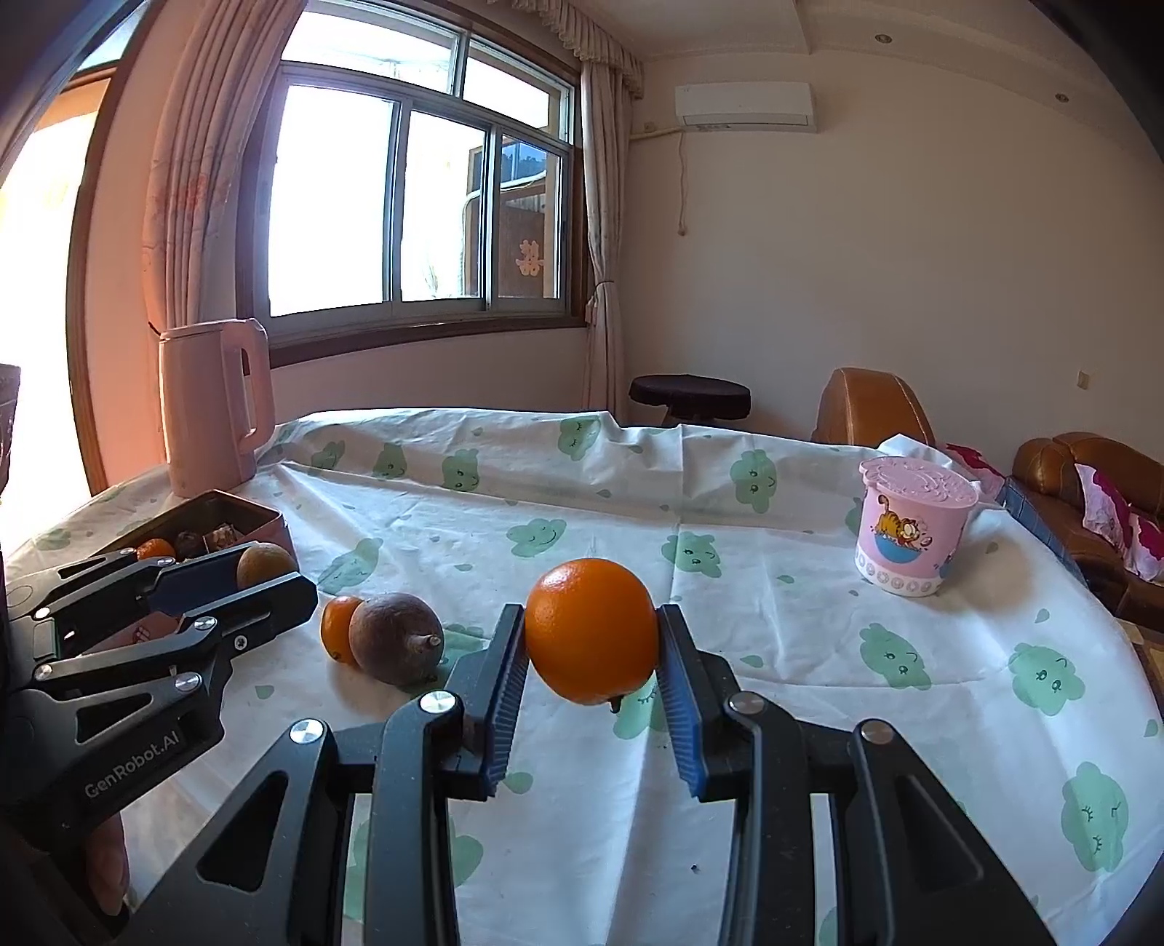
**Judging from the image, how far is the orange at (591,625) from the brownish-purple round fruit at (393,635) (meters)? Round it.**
0.13 m

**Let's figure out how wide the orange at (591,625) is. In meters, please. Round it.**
0.03 m

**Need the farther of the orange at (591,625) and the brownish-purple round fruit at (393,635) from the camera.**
the brownish-purple round fruit

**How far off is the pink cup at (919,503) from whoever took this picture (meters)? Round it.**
0.24 m

